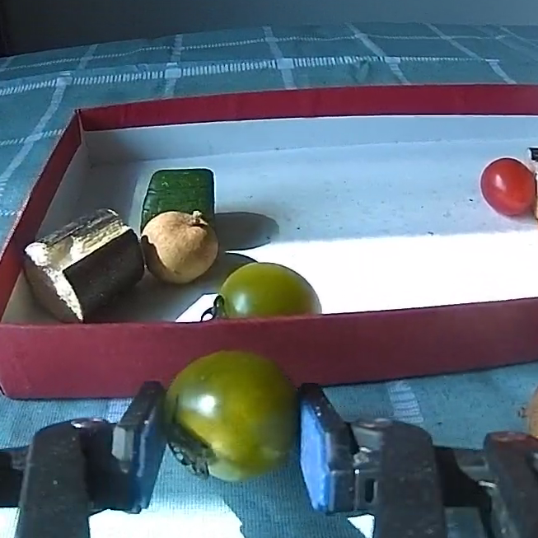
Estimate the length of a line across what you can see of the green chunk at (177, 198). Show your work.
Physical size ≈ 3.0 cm
Opposite edges: (142, 200), (214, 197)
Size in the image = √((214 − 142)² + (200 − 197)²) = 72 px
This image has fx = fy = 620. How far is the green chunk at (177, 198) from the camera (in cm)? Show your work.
Distance = focal length × physical size / size in the image = 620 × 3.0 / 72 = 25.8 cm
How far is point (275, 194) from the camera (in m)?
0.303
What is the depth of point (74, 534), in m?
0.070
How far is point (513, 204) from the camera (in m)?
0.267
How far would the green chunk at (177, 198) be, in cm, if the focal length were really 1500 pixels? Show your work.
Distance = focal length × physical size / size in the image = 1500 × 3.0 / 72 = 62.5 cm
